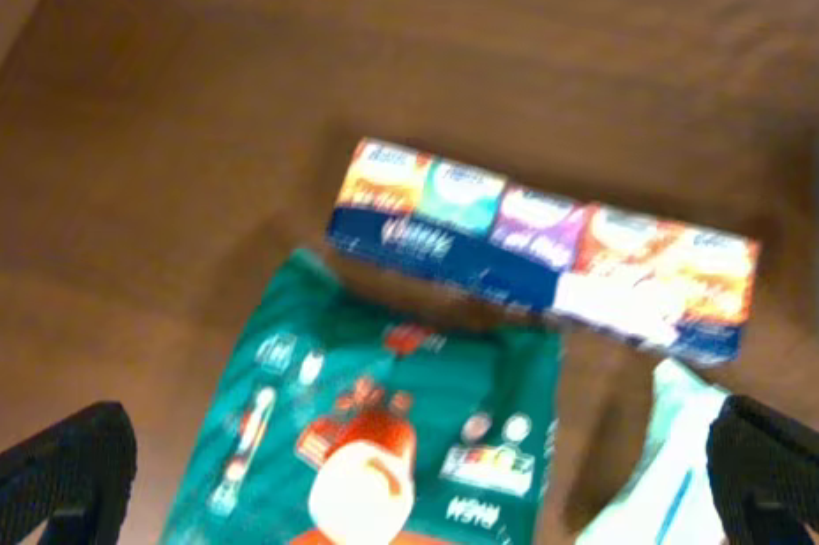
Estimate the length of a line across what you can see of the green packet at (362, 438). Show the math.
True span: about 19.3 cm
Edge pixels: (218, 391), (542, 497)
Span in pixels = sqrt((542 - 218)^2 + (497 - 391)^2) = 341 px
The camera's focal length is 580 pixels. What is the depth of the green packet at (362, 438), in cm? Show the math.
Depth = focal length * true span / span in pixels = 580 * 19.3 / 341 = 32.8 cm
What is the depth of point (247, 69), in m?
0.49
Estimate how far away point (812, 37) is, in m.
0.46
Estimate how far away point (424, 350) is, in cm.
34.4
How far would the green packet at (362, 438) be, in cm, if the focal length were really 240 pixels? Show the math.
Depth = focal length * true span / span in pixels = 240 * 19.3 / 341 = 13.6 cm
